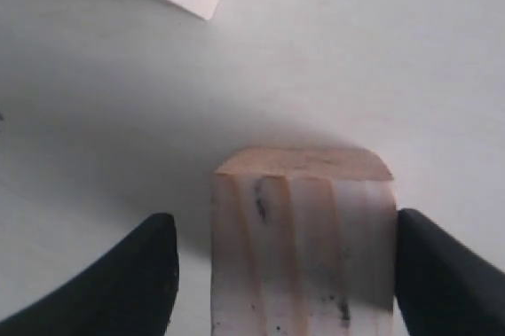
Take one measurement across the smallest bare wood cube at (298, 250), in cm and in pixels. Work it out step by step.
True size ≈ 4.8 cm
Edges: (212, 249), (394, 252)
Size in pixels = sqrt((394 - 212)^2 + (252 - 249)^2) = 182 px
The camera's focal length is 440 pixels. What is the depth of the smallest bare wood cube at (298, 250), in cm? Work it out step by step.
Depth = focal length * true size / size in pixels = 440 * 4.8 / 182 = 11.6 cm
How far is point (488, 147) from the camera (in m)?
0.161
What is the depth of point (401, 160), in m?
0.165
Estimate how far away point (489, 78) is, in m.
0.159
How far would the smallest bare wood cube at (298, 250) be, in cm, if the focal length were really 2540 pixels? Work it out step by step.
Depth = focal length * true size / size in pixels = 2540 * 4.8 / 182 = 67.0 cm
